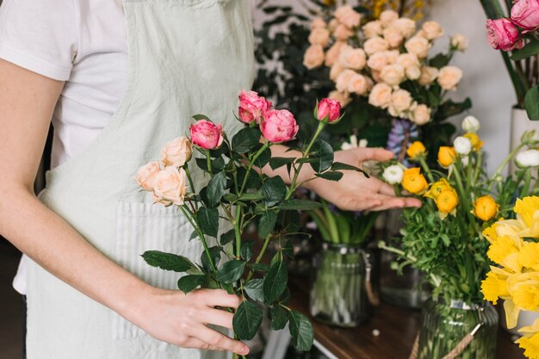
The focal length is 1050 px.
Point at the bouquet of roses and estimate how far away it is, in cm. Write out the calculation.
Position in the image: (243, 205)
Endpoints: (238, 337), (250, 91)
Size in the image = √((250 − 238)² + (337 − 91)²) = 246 px
Actual size ≈ 31.6 cm
Distance from the camera = focal length × actual size / size in the image = 1050 × 31.6 / 246 = 134.9 cm
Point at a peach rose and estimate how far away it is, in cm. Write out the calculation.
Position in the image: (170, 186)
Endpoints: (165, 204), (175, 167)
Size in the image = √((175 − 165)² + (204 − 167)²) = 38 px
Actual size ≈ 4.6 cm
Distance from the camera = focal length × actual size / size in the image = 1050 × 4.6 / 38 = 127.1 cm
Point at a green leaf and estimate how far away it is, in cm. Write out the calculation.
Position in the image: (167, 261)
Endpoints: (141, 256), (195, 267)
Size in the image = √((195 − 141)² + (267 − 256)²) = 55 px
Actual size ≈ 7.2 cm
Distance from the camera = focal length × actual size / size in the image = 1050 × 7.2 / 55 = 137.5 cm
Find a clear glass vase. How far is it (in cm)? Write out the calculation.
Position in the image: (339, 285)
Endpoints: (338, 325), (341, 244)
Size in the image = √((341 − 338)² + (325 − 244)²) = 81 px
Actual size ≈ 15.0 cm
Distance from the camera = focal length × actual size / size in the image = 1050 × 15.0 / 81 = 194.4 cm
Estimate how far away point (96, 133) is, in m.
1.536
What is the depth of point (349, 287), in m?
1.946
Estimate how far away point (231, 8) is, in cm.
169.3
